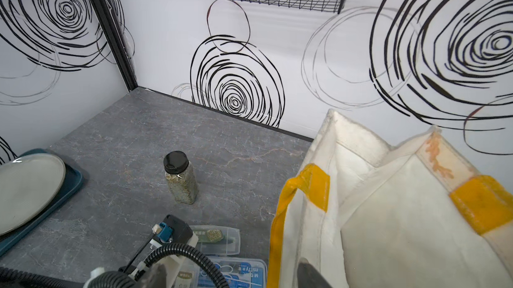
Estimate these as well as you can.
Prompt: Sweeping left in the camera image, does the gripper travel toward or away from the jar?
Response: toward

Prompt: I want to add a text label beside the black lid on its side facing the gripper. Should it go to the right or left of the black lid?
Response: right

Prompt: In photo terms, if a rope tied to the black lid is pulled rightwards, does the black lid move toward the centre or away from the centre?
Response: toward the centre

